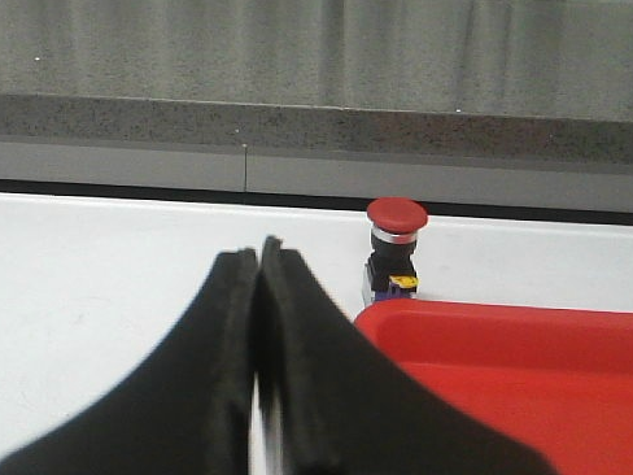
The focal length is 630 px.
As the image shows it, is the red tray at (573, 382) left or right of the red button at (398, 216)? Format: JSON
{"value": "right"}
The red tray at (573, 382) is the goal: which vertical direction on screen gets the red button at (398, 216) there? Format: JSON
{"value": "down"}
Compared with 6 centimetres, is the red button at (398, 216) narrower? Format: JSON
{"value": true}
